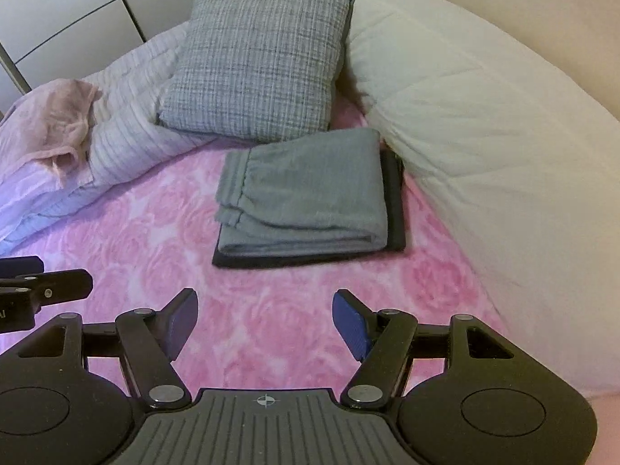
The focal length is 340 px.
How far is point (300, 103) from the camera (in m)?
0.66
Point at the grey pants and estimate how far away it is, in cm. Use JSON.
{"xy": [301, 192], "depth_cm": 57.1}
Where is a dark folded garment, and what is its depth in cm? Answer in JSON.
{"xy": [395, 200], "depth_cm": 54.7}
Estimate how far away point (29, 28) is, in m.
1.51
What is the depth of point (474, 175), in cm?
43.2
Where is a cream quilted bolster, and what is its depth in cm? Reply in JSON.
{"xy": [492, 128], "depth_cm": 38.6}
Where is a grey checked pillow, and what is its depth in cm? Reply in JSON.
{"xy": [262, 65], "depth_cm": 66.2}
